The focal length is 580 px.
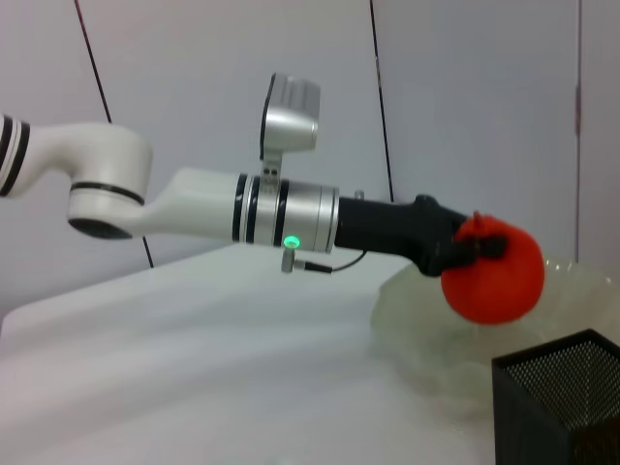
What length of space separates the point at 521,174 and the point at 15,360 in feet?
1.99

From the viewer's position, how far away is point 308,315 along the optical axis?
2.177 feet

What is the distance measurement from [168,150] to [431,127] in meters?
0.37

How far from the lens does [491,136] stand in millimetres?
700

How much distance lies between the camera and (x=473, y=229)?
45.1 cm

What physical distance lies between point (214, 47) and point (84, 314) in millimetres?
395

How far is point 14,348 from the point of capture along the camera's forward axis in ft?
2.25

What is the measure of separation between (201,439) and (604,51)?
0.48 meters

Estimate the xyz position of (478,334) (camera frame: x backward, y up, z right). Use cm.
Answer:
(-57.2, -9.8, 15.7)

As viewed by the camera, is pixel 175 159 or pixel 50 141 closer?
pixel 50 141

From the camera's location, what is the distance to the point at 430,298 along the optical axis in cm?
59.0

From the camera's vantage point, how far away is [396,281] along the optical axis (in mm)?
581

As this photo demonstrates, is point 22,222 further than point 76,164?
Yes

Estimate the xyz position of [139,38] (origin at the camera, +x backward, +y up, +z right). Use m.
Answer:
(-0.779, 0.258, -0.232)

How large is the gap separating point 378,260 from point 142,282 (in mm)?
324

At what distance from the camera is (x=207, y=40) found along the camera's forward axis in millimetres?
809

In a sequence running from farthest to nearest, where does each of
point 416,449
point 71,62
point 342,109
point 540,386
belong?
1. point 342,109
2. point 71,62
3. point 416,449
4. point 540,386

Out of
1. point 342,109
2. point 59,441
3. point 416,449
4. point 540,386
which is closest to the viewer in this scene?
point 540,386

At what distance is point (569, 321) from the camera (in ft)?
1.80

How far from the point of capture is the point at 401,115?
0.89 meters

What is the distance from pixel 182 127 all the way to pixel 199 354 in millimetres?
356

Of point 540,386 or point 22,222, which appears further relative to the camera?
point 22,222

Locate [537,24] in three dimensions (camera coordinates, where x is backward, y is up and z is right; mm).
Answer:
(-587, 207, 218)
